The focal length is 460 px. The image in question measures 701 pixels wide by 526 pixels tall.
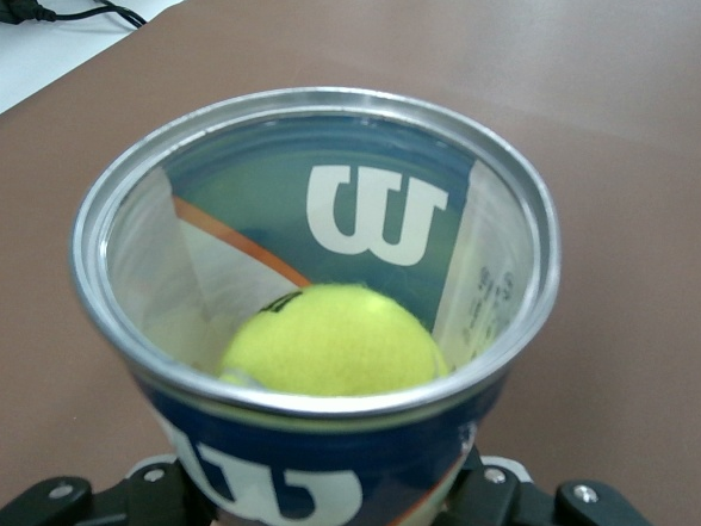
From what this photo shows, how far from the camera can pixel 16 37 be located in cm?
54.7

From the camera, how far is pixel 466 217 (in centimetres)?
12.3

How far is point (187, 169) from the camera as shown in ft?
0.39

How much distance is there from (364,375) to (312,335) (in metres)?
0.02

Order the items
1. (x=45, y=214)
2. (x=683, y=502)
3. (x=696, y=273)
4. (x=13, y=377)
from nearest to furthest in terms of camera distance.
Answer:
(x=683, y=502), (x=13, y=377), (x=696, y=273), (x=45, y=214)

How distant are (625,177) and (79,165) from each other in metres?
0.46

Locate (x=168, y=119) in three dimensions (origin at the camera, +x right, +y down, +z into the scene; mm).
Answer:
(-167, -131, 430)

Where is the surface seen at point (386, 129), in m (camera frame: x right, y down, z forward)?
(0.010, -0.036, 0.124)

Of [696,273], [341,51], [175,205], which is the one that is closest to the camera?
[175,205]

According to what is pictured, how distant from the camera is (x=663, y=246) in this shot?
1.095 feet

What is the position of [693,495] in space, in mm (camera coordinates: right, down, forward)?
(178, 121, 230)

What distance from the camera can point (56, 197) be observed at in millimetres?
369

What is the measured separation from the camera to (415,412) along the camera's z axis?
6.8 centimetres

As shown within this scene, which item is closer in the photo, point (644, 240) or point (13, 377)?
point (13, 377)

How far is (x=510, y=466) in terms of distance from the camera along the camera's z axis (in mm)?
122

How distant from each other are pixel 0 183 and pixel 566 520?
0.45 m

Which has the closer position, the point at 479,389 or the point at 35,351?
the point at 479,389

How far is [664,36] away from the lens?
20.95 inches

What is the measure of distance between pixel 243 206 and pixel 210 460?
0.07 metres

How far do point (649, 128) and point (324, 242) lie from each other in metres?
0.42

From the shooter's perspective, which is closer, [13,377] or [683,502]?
[683,502]

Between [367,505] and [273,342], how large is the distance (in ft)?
0.23

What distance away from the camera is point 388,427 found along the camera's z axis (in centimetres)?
6.8
